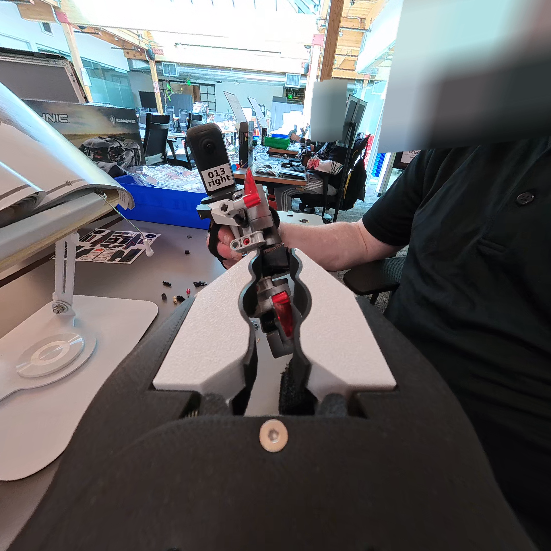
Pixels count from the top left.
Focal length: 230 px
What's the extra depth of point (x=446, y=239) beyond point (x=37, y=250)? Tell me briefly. Point (x=446, y=239) sits 0.096 m further back.
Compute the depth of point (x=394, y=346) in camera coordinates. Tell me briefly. It's 0.074 m away.
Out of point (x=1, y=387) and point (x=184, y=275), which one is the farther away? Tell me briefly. Point (x=184, y=275), I'd say.
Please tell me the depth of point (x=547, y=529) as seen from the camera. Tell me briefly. 0.219 m.
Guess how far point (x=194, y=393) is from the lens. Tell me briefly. Looks like 0.062 m.
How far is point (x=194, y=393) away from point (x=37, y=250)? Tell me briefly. 0.246 m
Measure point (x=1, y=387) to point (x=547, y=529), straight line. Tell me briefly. Close to 0.557 m.
